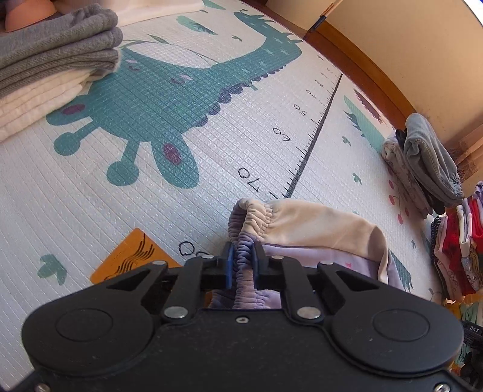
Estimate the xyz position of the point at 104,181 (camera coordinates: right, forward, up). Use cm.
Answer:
(-11.3, 15.9, 1.1)

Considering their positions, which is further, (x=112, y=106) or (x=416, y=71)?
(x=416, y=71)

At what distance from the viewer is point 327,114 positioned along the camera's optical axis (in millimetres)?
406

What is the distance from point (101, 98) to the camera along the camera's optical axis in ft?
0.62

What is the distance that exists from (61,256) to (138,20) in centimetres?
40.0

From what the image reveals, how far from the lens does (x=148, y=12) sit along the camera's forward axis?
29.4 cm

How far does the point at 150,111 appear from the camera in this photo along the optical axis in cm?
21.2

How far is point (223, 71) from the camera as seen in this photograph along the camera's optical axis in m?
0.31

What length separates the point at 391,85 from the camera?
1052mm

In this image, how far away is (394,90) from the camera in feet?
3.48

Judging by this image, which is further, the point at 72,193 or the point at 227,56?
the point at 227,56

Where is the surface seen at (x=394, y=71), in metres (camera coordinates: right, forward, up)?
(0.919, 0.983, 0.749)

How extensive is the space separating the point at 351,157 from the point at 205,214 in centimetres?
30.6

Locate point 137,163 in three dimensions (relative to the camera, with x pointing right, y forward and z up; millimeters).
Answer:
(-92, 181, 28)

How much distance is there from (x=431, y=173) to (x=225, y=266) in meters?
0.51

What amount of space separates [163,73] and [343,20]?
1311mm

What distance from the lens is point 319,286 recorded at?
0.276ft

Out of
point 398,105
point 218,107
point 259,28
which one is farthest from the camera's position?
point 398,105

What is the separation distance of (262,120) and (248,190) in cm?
11.6

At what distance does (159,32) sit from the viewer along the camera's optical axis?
0.29m

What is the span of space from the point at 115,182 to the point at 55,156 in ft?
0.22

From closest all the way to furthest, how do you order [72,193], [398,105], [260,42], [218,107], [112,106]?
1. [72,193]
2. [112,106]
3. [218,107]
4. [260,42]
5. [398,105]

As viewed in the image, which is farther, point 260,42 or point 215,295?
point 260,42
